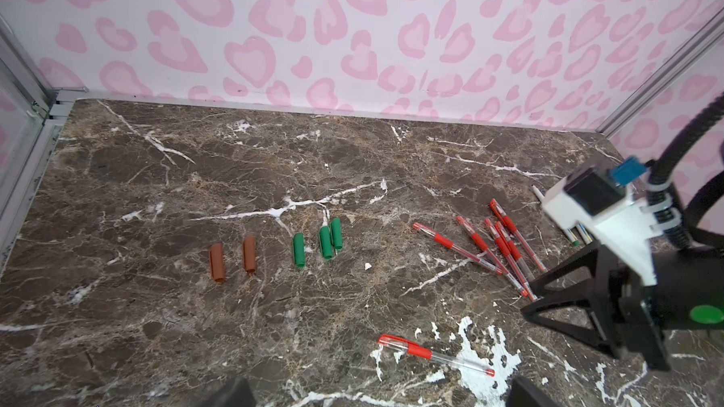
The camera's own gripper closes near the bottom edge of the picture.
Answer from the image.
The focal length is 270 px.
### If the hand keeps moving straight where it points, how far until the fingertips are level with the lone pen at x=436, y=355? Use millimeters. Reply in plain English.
170 mm.

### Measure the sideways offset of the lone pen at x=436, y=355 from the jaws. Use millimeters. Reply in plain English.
74 mm to the right, roughly.

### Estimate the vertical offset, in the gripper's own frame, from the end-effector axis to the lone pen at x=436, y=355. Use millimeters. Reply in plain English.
Go 179 mm down.

